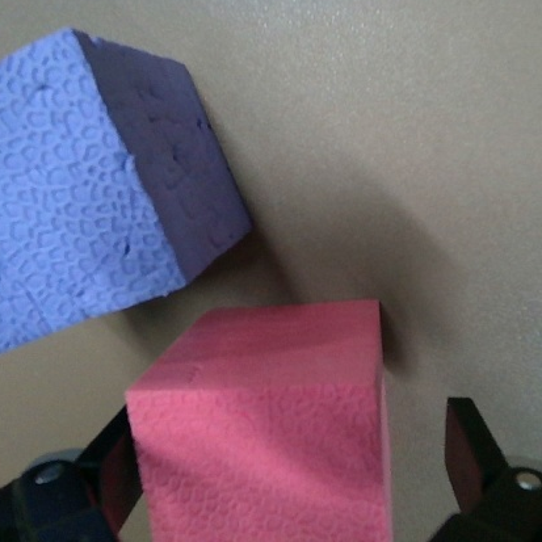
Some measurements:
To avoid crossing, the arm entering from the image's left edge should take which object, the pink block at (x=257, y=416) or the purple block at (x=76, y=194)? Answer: the purple block
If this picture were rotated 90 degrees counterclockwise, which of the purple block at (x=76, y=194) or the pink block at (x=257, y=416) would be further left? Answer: the purple block
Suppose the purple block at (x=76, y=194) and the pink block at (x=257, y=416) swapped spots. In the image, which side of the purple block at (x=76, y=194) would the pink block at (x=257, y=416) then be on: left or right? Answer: left
